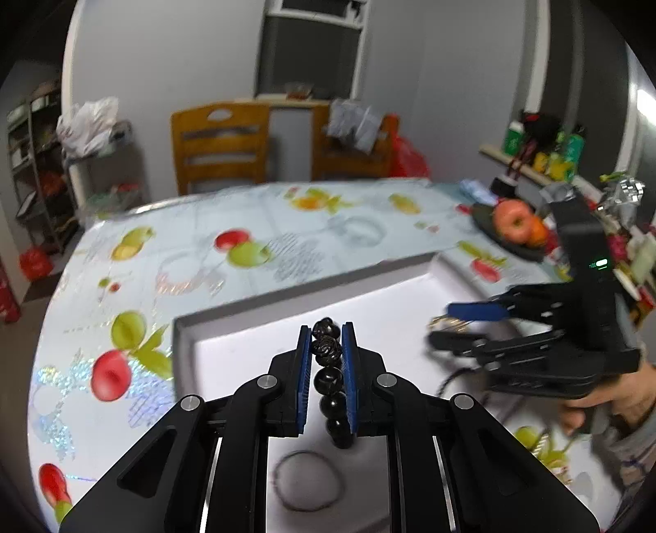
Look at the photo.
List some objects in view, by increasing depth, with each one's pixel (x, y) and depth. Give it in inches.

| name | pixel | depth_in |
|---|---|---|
| white shallow box | [390, 306] | 10.2 |
| red apple | [227, 240] | 12.6 |
| red apple | [488, 273] | 13.3 |
| red apple | [513, 219] | 14.5 |
| orange fruit | [538, 238] | 15.1 |
| dark fruit plate | [481, 215] | 18.2 |
| green bottle | [513, 140] | 28.4 |
| wooden chair | [221, 140] | 33.7 |
| white plastic bag | [357, 127] | 39.0 |
| wooden chair | [329, 157] | 41.8 |
| red plastic bag | [407, 162] | 42.9 |

